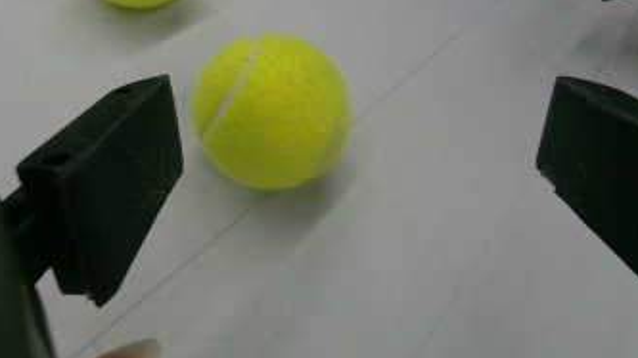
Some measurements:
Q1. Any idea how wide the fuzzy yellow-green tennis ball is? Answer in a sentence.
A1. Measured across, the fuzzy yellow-green tennis ball comes to 0.061 m.

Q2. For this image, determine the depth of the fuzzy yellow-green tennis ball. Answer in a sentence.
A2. The fuzzy yellow-green tennis ball is at a depth of 0.150 m.

